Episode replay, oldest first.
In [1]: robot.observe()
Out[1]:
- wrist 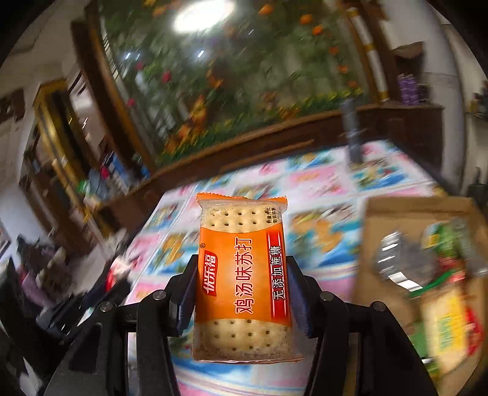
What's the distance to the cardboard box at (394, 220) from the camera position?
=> 207 mm
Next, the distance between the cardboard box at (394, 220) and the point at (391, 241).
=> 72 mm
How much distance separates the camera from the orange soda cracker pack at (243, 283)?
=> 99 mm
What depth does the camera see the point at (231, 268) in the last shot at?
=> 104 mm
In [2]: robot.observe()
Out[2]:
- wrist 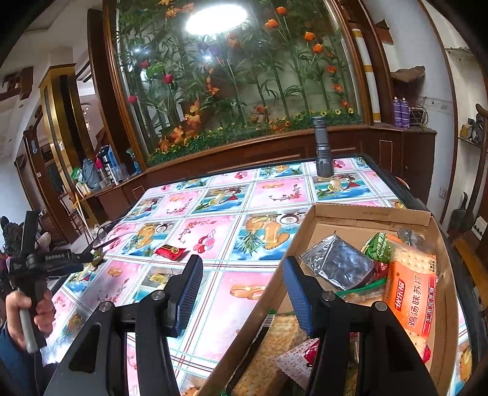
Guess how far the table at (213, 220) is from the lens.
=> 388 mm
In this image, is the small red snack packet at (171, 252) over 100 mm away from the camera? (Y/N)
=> Y
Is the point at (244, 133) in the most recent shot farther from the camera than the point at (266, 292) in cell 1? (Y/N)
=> Y
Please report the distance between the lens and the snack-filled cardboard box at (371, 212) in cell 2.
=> 227 mm
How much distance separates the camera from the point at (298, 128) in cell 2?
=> 1131 mm
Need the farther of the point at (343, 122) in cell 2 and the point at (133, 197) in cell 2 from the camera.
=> the point at (133, 197) in cell 2
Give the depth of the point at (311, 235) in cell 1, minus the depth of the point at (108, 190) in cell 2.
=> -1093 mm
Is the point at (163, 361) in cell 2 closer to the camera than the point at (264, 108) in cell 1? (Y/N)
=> Y
